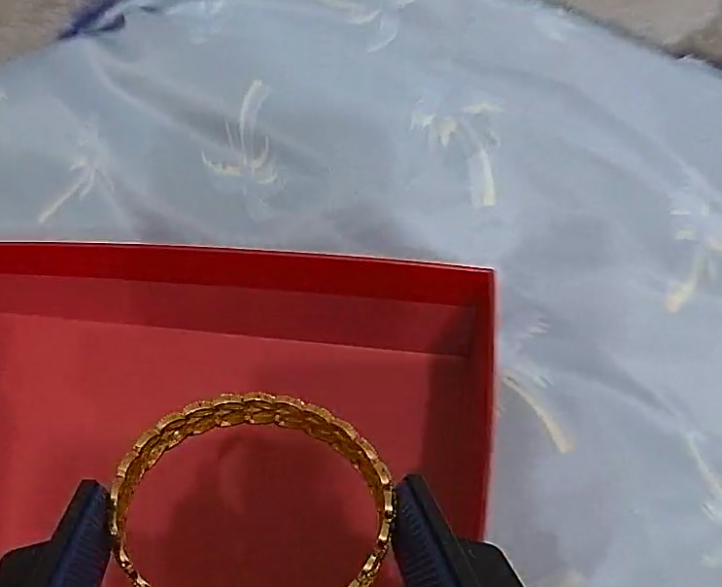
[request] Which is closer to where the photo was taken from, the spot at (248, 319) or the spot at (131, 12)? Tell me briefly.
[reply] It's the spot at (248, 319).
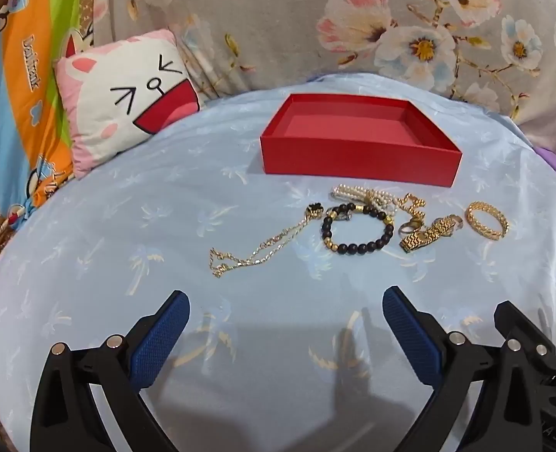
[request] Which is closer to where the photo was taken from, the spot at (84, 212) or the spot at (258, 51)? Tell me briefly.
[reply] It's the spot at (84, 212).
